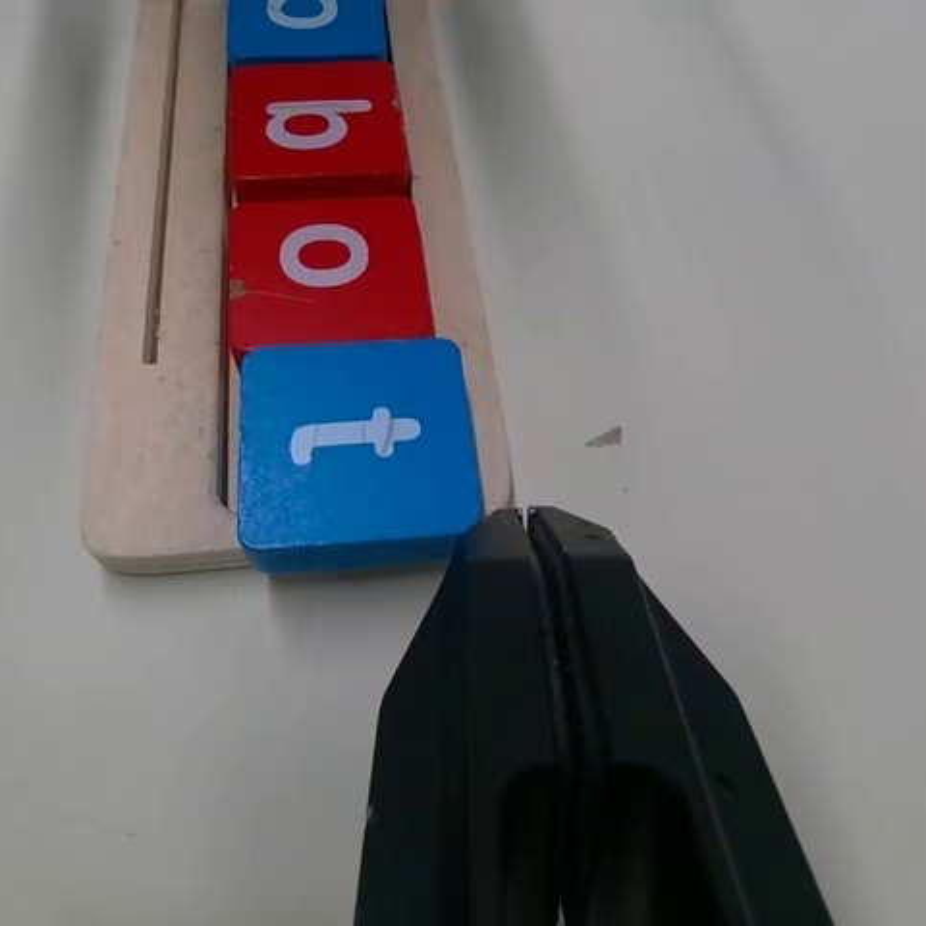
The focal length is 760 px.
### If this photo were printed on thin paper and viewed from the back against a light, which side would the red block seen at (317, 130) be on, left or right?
right

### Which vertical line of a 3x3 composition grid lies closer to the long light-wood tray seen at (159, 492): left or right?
left

